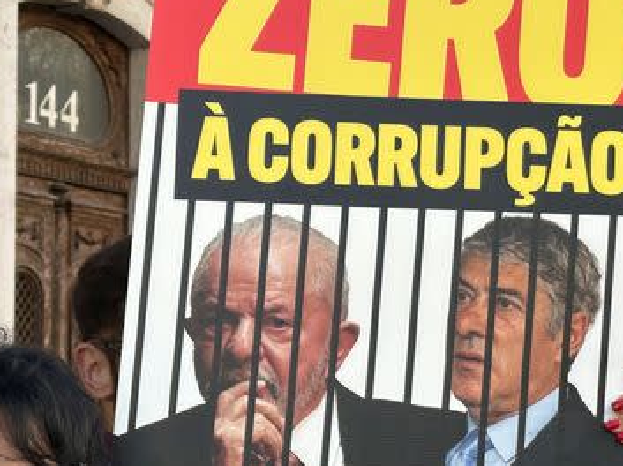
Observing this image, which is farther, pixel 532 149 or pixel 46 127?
pixel 46 127

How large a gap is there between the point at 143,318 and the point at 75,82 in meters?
9.91

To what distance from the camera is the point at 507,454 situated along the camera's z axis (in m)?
2.33

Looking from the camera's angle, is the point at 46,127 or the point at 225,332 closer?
the point at 225,332

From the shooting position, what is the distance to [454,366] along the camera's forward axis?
2.38m

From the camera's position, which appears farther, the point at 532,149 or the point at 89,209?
the point at 89,209

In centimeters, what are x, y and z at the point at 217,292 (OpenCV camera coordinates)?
(-12, 8, 242)

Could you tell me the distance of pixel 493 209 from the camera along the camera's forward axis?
2404mm

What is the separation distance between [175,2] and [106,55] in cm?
1003

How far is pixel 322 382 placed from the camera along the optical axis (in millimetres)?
2396

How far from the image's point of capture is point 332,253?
7.96ft

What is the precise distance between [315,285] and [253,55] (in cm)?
32

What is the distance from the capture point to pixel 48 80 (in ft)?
39.1

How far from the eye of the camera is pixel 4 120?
11.1 meters

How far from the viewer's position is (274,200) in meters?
2.45

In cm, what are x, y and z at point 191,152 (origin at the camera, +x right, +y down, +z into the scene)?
(-16, -11, 247)

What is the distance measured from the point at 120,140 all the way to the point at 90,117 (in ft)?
0.91

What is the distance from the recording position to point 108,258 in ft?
9.82

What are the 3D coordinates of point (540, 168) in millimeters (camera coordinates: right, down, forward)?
(297, -84, 2406)

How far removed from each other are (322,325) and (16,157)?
9.21m

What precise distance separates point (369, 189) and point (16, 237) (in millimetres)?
9223
